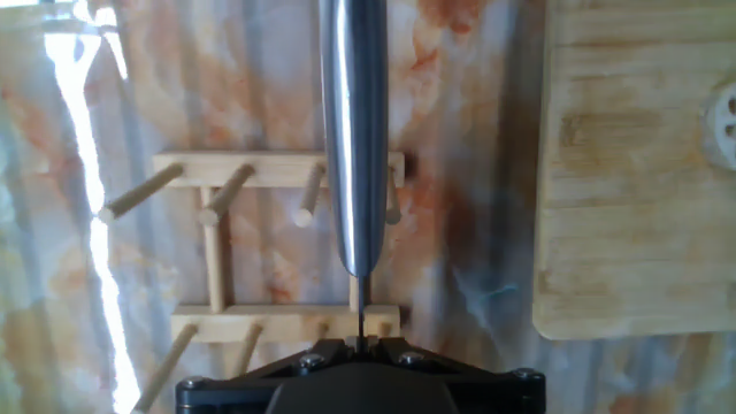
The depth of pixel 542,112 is thirty-three centimetres.
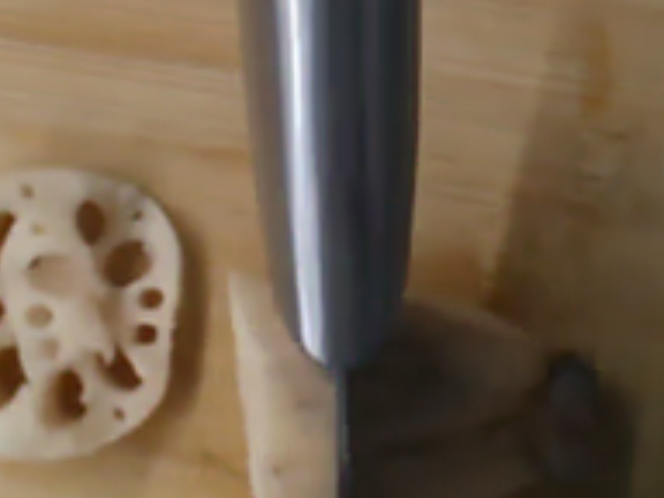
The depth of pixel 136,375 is thirty-one centimetres.
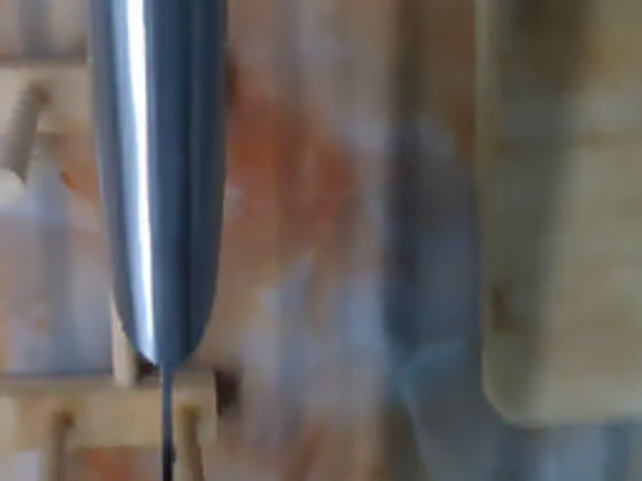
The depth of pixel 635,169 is thirty-eight centimetres.
